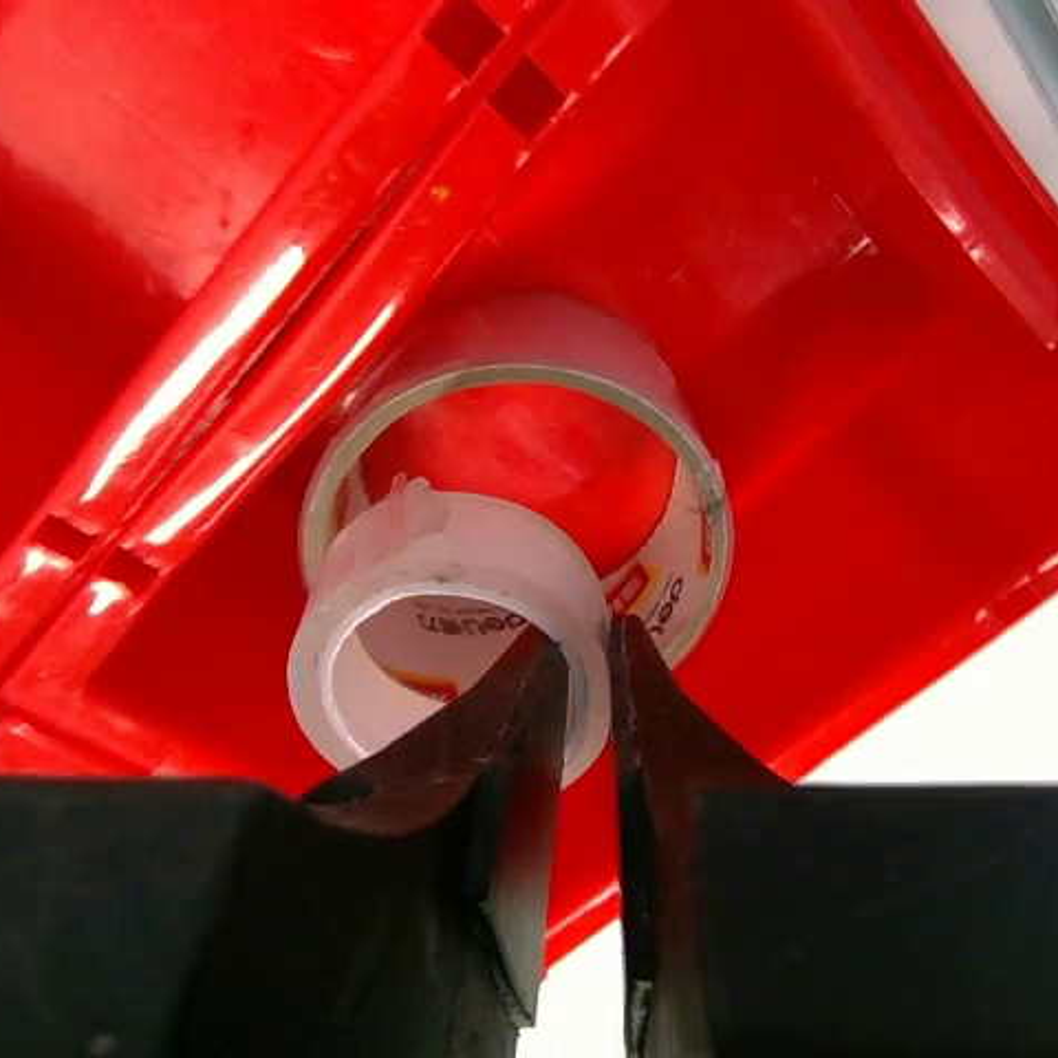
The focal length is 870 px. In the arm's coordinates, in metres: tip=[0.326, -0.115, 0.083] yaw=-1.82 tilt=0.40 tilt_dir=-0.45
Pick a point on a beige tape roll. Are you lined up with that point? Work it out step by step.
Beige tape roll: at (534, 353)
Where the gripper would land: (587, 633)
Offset right in the image ≈ -0.007 m
Offset up in the image ≈ 0.041 m
Image right, in the arm's axes = (cos(yaw), sin(yaw)) = (cos(-1.82), sin(-1.82)) = (-0.247, -0.969)
Image up, in the arm's axes = (-sin(yaw), cos(yaw)) = (0.969, -0.247)
Move = offset right × image right + offset up × image up = -0.007 × (-0.247, -0.969) + 0.041 × (0.969, -0.247) = (0.041, -0.003) m
New position = tip + move = (0.326, -0.115) + (0.041, -0.003) = (0.367, -0.118) m
Length of the move = √(0.041² + (-0.003)²) = 0.041 m
Lined up (within 0.02 m)? 0.041 ≥ 0.02, so no
